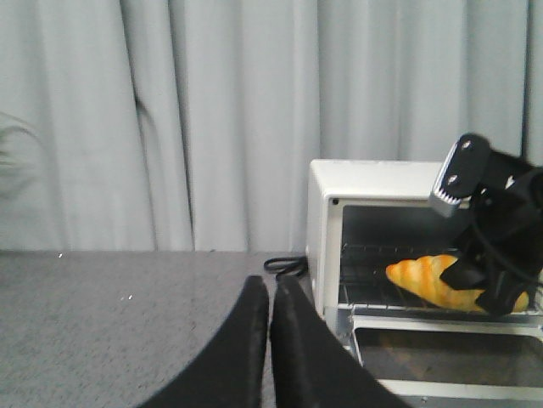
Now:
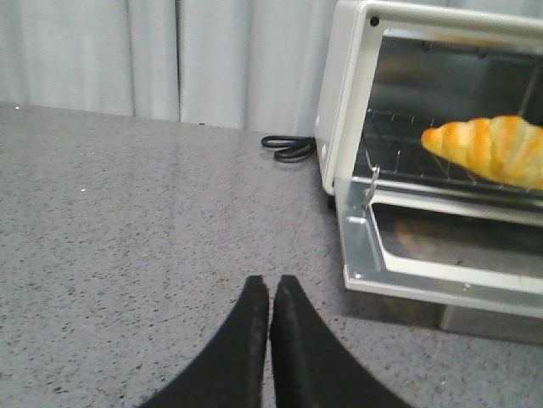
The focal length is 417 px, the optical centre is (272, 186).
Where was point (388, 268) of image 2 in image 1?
hidden
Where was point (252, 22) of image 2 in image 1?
[247, 168]
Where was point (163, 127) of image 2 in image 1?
[181, 259]
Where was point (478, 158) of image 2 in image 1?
[427, 291]
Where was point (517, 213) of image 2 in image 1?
[466, 325]
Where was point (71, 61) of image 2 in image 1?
[104, 212]
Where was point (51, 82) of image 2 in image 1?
[87, 230]
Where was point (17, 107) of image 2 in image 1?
[60, 255]
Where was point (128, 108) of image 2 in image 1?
[151, 243]
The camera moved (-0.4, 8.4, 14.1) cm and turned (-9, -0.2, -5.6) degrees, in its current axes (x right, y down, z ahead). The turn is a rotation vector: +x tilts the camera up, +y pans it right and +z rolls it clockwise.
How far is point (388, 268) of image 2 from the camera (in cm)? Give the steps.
Same point in image 1: hidden, so can't triangulate
Depth ≈ 29.6 cm
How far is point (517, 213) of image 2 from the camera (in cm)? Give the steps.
Same point in image 1: (466, 325)
Lens distortion: small
With the camera's turn undone = (466, 325) rotated by (9, 0.2, 5.6) degrees = (449, 273)
Parallax in x = 449 - 517 = -68 px
Pixels from centre = 449 - 272 = 177 px
Depth = (focal length · move right - pixels from centre · move ahead) / parallax = (417 · (-0.4) - 177 · 14.1) / (-68) = (-166.8 - 2495.7) / (-68) = -2662.5 / (-68) = 39.2 cm
